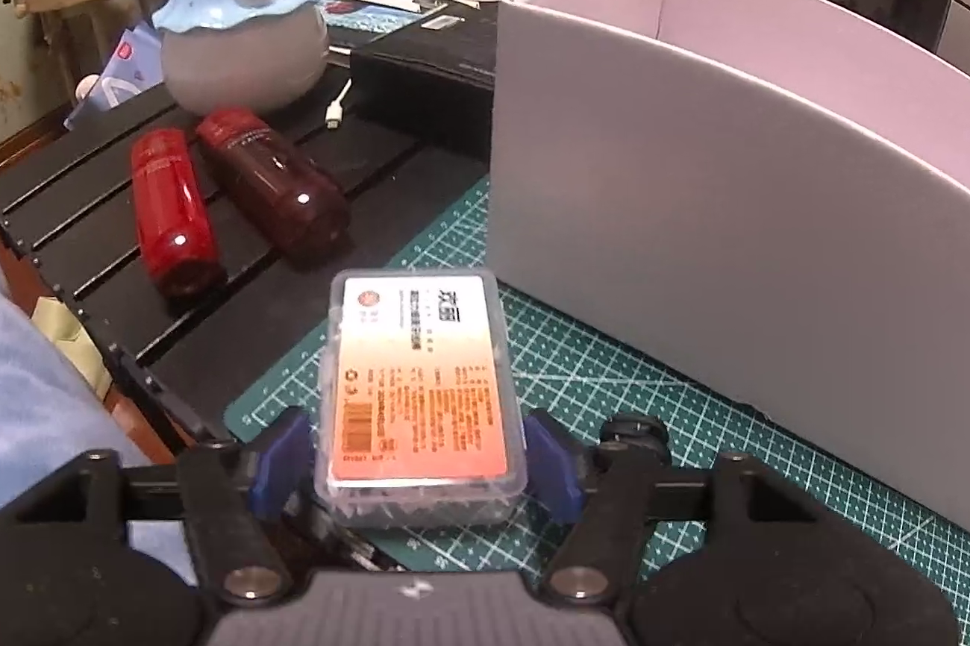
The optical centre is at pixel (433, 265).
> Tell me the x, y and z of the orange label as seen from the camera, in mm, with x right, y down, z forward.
(0, 27, 135)
